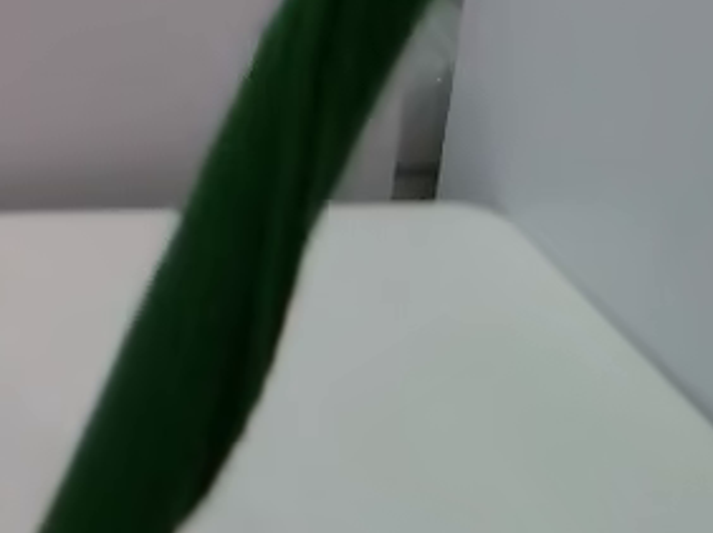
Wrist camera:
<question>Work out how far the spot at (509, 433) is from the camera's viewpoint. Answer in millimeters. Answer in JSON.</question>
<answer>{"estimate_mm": 584}</answer>
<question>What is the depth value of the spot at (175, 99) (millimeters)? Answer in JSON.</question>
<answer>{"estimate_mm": 771}</answer>
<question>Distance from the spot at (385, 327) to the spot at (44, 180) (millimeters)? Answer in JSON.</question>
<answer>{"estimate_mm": 204}</answer>
